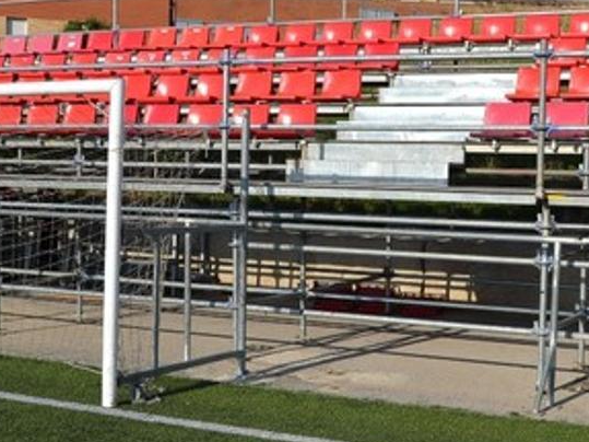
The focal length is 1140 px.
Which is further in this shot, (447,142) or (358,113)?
(358,113)

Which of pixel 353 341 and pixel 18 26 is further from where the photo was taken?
pixel 18 26

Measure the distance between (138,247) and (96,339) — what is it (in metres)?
1.61

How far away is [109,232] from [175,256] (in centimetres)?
517

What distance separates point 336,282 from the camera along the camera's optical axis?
44.5 ft

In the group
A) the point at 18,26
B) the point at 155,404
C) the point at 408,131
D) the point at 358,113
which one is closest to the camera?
the point at 155,404

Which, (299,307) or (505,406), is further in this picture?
(299,307)

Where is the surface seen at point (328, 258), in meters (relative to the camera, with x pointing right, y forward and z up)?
(0.43, 14.37, -0.47)

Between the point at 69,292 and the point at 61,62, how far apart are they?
8.59 metres

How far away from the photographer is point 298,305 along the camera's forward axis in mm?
12967

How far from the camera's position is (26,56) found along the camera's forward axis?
1928 cm

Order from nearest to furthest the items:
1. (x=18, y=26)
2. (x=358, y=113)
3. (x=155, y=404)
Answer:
(x=155, y=404), (x=358, y=113), (x=18, y=26)

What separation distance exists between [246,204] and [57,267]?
16.7 ft

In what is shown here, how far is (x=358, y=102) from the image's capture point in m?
13.6

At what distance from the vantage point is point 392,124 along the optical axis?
11.9m

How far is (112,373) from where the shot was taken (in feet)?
26.2

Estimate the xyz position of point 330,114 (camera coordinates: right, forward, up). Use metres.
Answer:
(0.44, 13.99, 1.30)

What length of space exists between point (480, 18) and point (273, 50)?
2.99 m

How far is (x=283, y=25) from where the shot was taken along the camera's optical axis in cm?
1735

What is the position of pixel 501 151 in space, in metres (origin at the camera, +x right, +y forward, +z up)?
(2.03, 11.12, 0.69)

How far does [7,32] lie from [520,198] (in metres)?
35.8

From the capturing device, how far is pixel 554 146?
10.5 m

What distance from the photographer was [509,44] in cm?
1562
